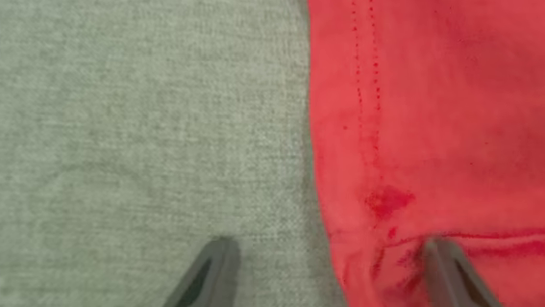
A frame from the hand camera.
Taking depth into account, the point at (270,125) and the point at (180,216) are 0.032 metres apart.
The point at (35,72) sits 0.117 metres from the camera.
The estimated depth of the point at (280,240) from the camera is 0.100 metres.
